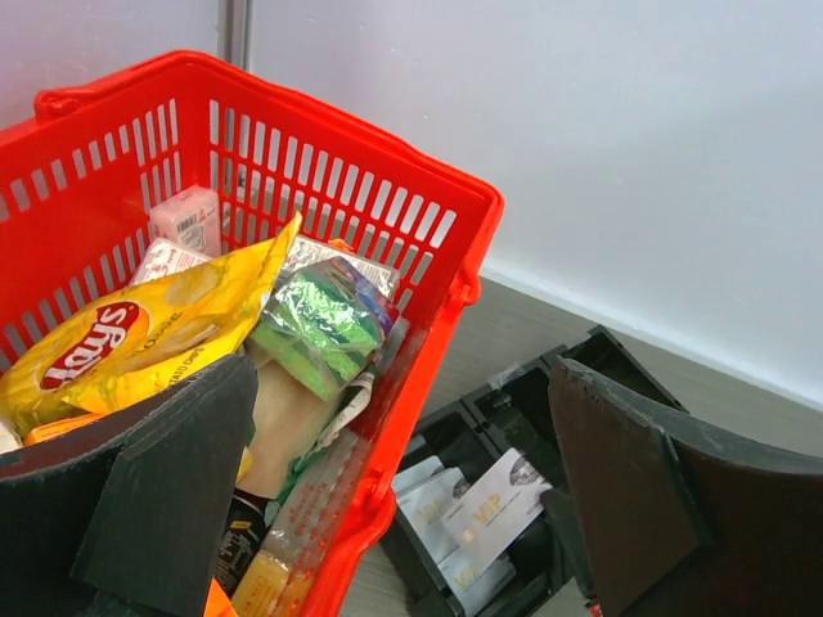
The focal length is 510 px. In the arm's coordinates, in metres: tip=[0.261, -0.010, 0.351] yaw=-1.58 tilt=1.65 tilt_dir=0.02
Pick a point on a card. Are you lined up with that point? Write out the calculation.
Card: pixel (484, 521)
Where the gripper would land if lowered straight down: (337, 511)
Gap right in the image ≈ 0.148 m
Gap up in the image ≈ 0.077 m
Image right, in the arm's axes = (cos(yaw), sin(yaw)) = (cos(-1.58), sin(-1.58)) = (-0.009, -1.000)
Image up, in the arm's axes = (-sin(yaw), cos(yaw)) = (1.000, -0.009)
Move = gap right × image right + gap up × image up = 0.148 × (-0.009, -1.000) + 0.077 × (1.000, -0.009) = (0.076, -0.149) m
Target = tip + move = (0.261, -0.010) + (0.076, -0.149) = (0.337, -0.159) m
Distance to move = √(0.076² + (-0.149)²) = 0.167 m
Lined up (within 0.02 m)? 0.167 ≥ 0.02, so no
